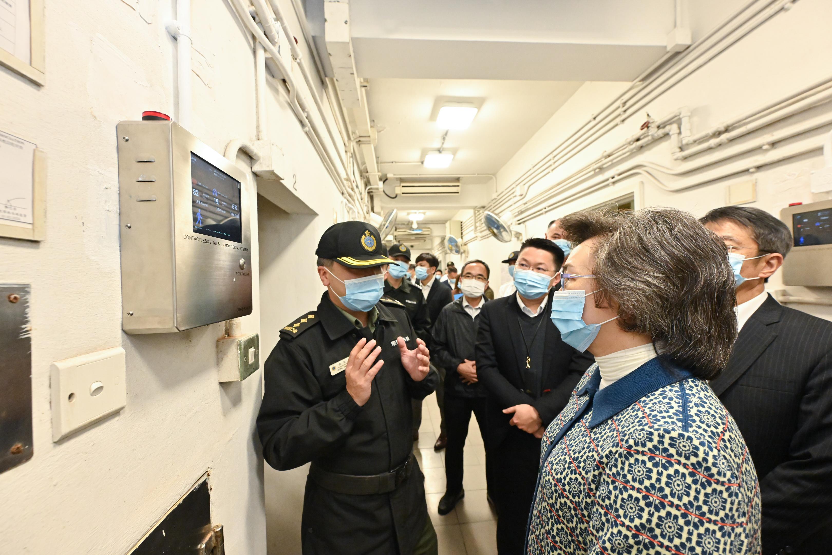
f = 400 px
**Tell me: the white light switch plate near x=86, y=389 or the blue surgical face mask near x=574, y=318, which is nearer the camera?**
The white light switch plate

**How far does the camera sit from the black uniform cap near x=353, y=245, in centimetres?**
109.7 cm

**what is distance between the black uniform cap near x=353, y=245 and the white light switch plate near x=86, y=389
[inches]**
26.4 in

